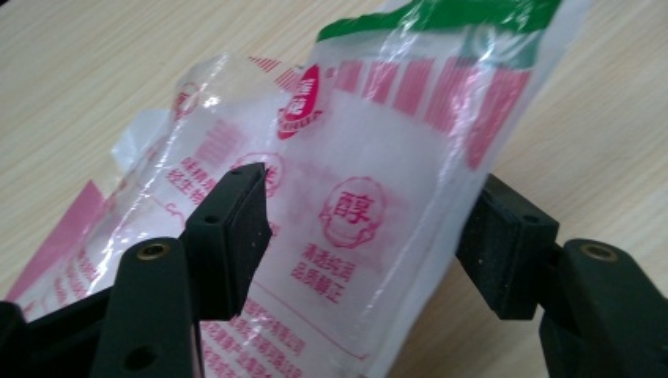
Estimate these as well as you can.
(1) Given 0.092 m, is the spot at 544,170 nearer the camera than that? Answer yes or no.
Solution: no
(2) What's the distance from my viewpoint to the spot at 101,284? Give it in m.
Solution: about 0.140 m
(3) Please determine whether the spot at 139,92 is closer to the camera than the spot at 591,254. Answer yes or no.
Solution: no
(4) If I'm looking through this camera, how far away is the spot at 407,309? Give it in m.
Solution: about 0.085 m
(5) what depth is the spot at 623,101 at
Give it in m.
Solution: about 0.120 m
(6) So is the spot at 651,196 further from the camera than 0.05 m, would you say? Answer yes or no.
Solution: yes
